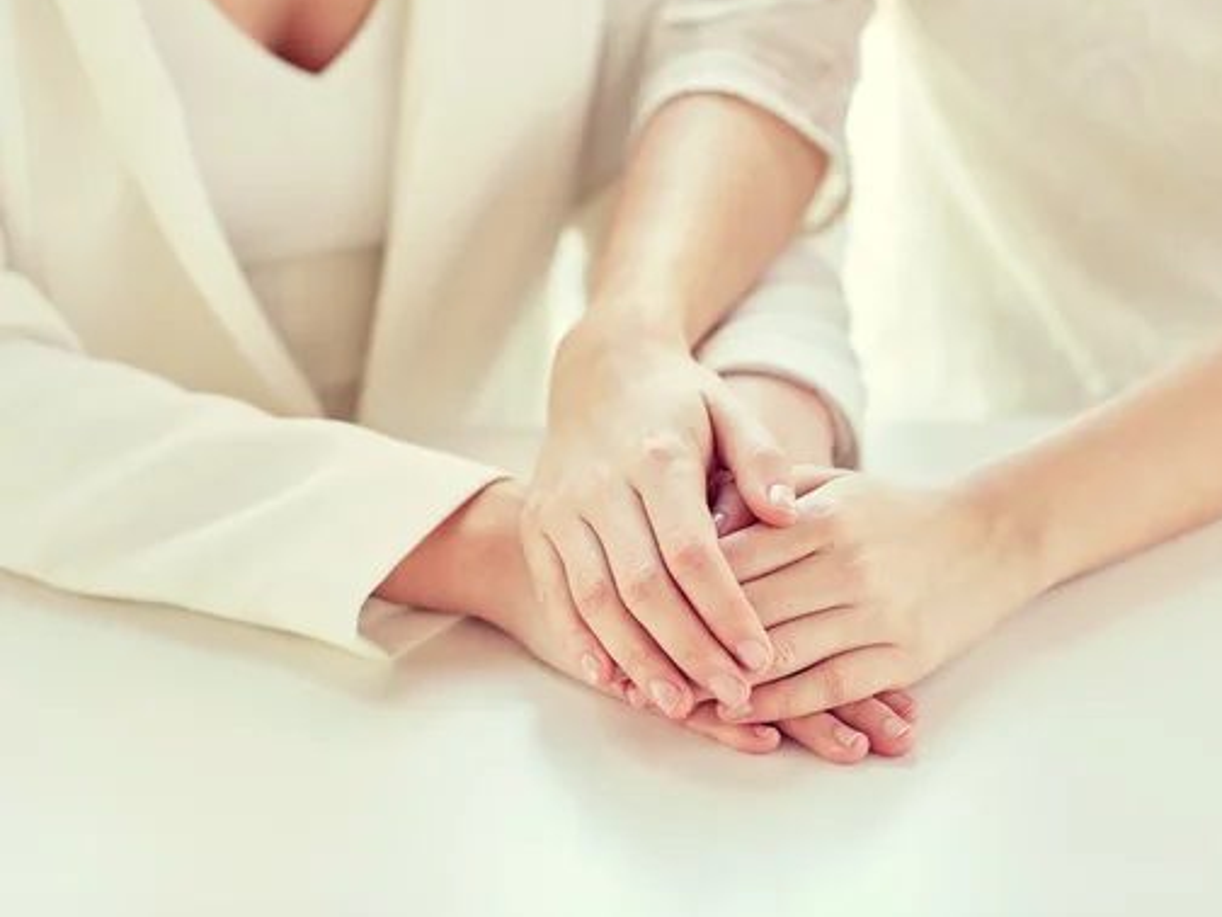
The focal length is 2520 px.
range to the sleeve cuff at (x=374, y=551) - 39.9 inches
